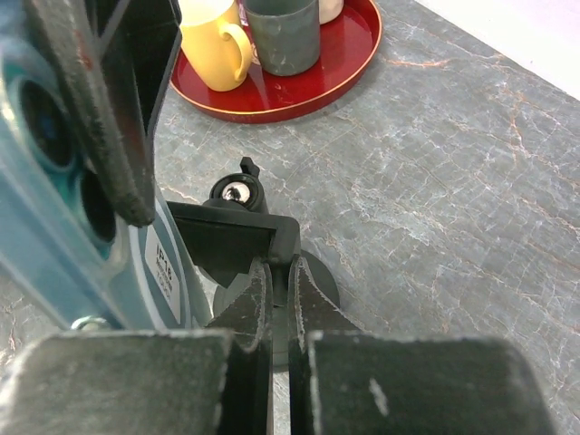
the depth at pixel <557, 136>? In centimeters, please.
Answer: Maybe 36.7 cm.
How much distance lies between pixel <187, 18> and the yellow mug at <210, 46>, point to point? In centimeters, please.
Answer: Around 3.7 cm.
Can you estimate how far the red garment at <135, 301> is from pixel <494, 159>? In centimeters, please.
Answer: I can't find the red garment in this picture.
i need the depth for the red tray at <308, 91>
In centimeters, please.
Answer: About 45.1 cm from the camera.
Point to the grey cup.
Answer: <283, 37>
